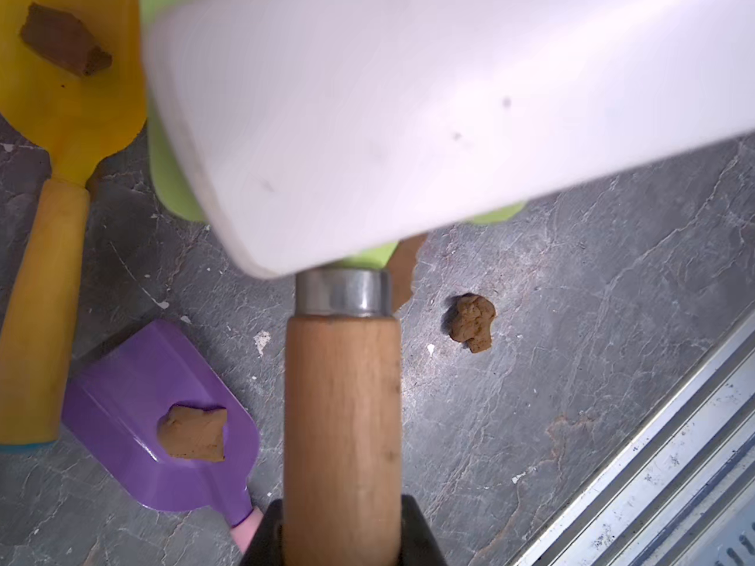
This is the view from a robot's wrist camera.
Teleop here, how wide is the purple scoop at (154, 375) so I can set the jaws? 2.6 inches
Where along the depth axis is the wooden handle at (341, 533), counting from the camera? 2.4 inches
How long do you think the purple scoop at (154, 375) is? 3.9 inches
